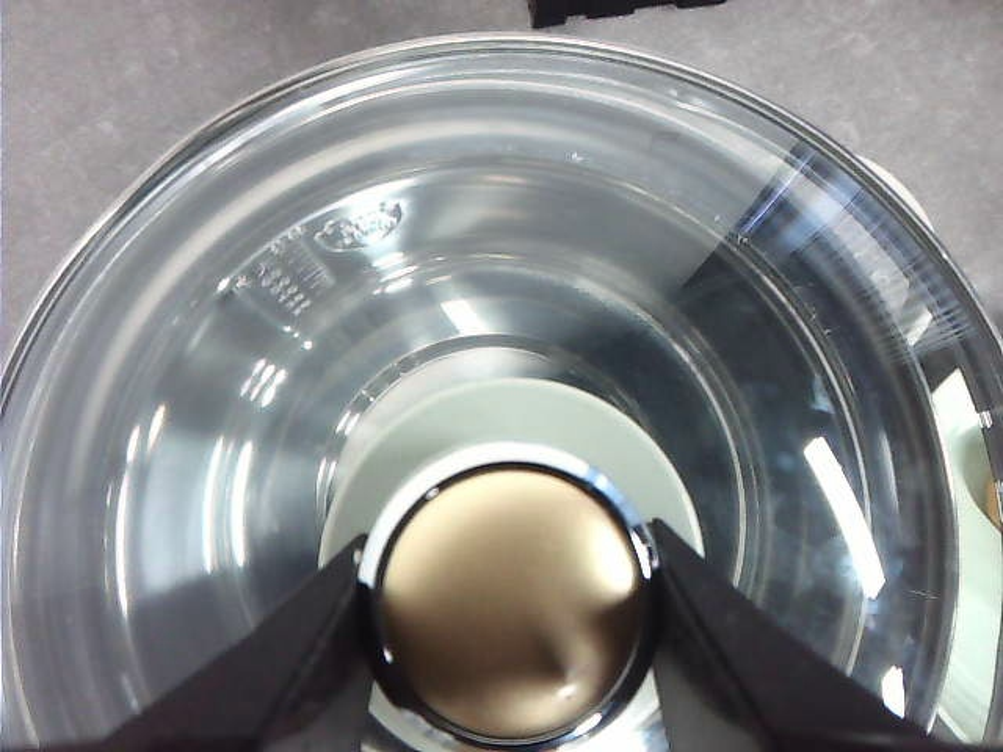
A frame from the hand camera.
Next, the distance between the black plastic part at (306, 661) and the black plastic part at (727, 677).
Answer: 46 millimeters.
